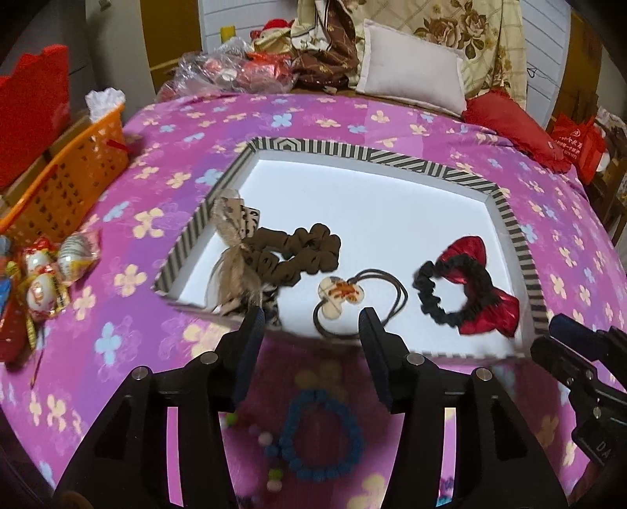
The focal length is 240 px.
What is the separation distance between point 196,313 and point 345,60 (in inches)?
32.59

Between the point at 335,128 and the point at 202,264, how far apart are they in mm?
329

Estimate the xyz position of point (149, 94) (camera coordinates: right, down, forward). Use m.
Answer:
(-0.868, -0.876, 0.870)

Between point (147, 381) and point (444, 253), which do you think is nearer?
point (147, 381)

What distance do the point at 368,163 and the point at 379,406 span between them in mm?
259

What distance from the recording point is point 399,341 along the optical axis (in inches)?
3.48

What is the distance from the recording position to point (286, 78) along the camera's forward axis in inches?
24.14

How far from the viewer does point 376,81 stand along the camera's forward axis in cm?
62.2

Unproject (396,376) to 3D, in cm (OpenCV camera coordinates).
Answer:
(3.0, 4.1, 7.2)

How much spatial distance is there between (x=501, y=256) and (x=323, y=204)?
0.217 m

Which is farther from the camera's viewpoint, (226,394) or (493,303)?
(493,303)

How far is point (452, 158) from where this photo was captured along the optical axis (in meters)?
0.343

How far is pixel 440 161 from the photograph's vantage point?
332 mm

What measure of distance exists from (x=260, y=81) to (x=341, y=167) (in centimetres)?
53.7

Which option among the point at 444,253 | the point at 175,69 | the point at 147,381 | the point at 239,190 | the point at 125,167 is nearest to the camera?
the point at 147,381

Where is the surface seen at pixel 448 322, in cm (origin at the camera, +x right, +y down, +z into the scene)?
(11.3, 5.4, 16.8)

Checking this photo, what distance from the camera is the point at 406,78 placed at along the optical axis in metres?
0.594

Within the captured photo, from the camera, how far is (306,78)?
629 mm

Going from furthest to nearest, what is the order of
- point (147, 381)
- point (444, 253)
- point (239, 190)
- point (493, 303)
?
point (239, 190), point (444, 253), point (493, 303), point (147, 381)

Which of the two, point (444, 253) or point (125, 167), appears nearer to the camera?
point (444, 253)

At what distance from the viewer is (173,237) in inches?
8.96

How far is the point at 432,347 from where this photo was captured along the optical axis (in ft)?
0.530

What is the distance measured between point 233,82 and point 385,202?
2.281 feet
